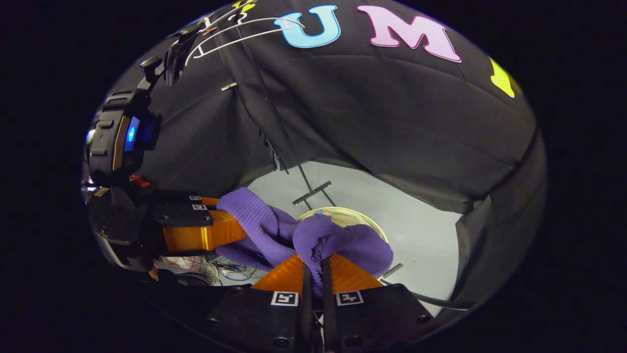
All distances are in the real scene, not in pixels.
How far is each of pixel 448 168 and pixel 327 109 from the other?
651mm

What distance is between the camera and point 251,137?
856mm

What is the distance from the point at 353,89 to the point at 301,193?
22.58 inches

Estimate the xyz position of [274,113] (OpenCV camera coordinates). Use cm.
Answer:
(-13.3, -25.2, 46.3)

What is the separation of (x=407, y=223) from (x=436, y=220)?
0.146 metres

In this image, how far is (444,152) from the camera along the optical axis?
492 mm

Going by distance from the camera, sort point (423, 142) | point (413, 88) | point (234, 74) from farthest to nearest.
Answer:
point (234, 74) > point (423, 142) > point (413, 88)

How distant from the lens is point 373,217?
0.587 meters

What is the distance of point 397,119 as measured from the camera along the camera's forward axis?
1.737 ft

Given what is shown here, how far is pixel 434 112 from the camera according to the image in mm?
410

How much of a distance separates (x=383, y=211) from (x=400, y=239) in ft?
0.504

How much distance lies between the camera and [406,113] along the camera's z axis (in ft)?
1.603

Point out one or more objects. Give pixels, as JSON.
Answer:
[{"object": "white hanger", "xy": [235, 34]}]

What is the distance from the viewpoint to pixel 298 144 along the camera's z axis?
834 millimetres

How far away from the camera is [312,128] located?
31.44 inches

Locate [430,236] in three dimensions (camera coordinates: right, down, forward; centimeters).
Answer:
(46.5, 25.6, 46.7)

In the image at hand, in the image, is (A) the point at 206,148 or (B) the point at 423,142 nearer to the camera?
(B) the point at 423,142

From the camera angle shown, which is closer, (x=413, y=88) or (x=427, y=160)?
(x=413, y=88)
